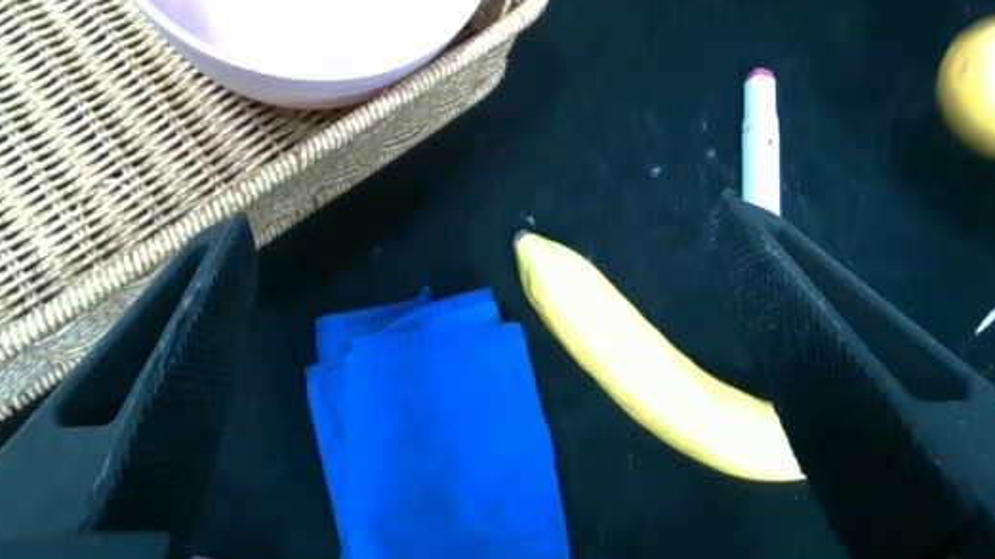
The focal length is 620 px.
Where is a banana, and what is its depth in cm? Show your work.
Location: (654, 372)
Endpoints: (518, 268), (790, 480)
Size in the image = √((790 - 518)² + (480 - 268)²) = 345 px
Real size ≈ 15.1 cm
Depth = focal length × real size / size in the image = 620 × 15.1 / 345 = 27.1 cm
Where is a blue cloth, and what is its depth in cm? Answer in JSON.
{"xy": [435, 439], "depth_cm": 23.3}
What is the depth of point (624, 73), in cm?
33.6
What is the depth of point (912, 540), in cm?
7.1
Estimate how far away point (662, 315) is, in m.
0.30
